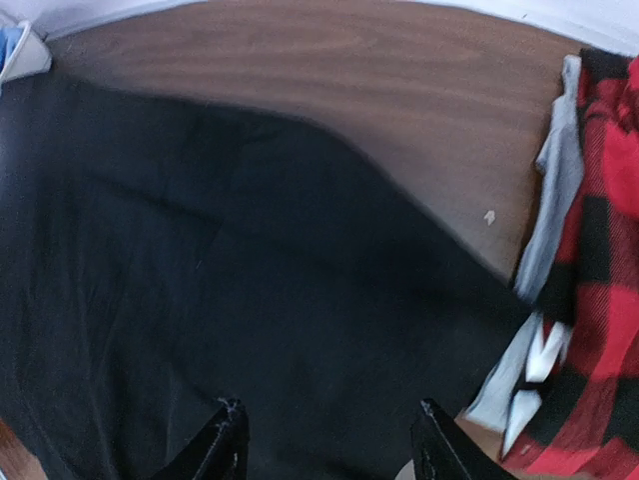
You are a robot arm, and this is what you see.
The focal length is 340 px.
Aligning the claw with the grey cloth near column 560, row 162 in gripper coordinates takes 12.4 cm to the right and 6.5 cm up.
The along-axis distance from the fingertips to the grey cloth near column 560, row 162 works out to 8.9 cm.
